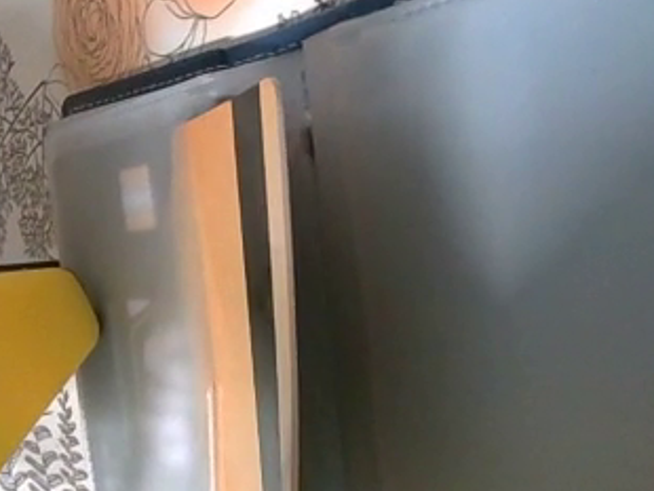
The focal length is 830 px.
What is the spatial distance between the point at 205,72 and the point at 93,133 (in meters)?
0.027

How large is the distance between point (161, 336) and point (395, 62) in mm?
66

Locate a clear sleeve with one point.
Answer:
[551, 260]

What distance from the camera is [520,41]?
85 mm

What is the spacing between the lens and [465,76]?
9.1 cm

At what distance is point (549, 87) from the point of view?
0.083 m

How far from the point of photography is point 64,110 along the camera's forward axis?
0.180 meters

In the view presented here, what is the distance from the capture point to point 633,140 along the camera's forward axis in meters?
0.078

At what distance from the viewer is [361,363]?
11.1 cm

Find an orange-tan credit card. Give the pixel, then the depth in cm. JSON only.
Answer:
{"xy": [260, 302], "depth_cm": 11.2}

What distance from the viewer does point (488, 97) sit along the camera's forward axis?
0.292ft

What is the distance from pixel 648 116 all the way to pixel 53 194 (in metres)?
0.121

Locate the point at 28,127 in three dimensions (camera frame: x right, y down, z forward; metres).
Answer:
(-0.073, -0.029, 0.198)

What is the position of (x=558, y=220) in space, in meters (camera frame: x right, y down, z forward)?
(0.023, -0.003, 0.085)

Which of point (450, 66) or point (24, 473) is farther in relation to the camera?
point (24, 473)

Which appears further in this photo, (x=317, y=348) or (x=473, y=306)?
(x=317, y=348)

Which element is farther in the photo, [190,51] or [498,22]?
[190,51]

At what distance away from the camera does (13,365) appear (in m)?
0.132
